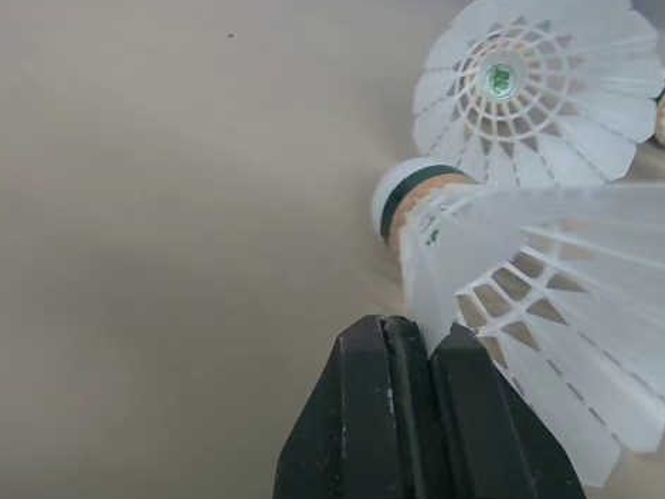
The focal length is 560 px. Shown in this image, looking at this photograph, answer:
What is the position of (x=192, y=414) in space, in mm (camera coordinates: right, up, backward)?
(-25, -29, -98)

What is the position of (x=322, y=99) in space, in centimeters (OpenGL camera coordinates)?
(-0.3, 5.2, -19.6)

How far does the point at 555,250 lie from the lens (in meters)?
0.121

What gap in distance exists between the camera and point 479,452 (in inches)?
2.30

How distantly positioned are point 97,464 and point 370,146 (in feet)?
0.419

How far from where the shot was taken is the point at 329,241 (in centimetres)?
14.1

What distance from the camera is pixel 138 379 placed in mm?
104

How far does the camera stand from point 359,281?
132mm

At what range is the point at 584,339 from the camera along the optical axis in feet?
0.376

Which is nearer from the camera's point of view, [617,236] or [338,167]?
[617,236]

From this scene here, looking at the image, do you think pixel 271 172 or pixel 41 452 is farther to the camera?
pixel 271 172

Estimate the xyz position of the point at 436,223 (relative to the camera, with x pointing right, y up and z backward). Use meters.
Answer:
(0.022, 0.005, -0.115)

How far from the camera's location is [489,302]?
0.129 m

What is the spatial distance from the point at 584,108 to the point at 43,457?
16.7cm

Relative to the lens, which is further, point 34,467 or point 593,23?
point 593,23

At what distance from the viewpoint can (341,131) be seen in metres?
0.187

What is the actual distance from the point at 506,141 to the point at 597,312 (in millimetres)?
76

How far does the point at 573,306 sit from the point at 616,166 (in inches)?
2.75

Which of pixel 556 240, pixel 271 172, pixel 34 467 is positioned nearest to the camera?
pixel 34 467

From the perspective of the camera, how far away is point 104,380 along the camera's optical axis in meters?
0.103

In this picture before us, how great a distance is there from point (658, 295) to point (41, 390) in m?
0.119

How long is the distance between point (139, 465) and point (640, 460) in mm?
95

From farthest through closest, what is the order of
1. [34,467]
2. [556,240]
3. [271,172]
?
[271,172] → [556,240] → [34,467]
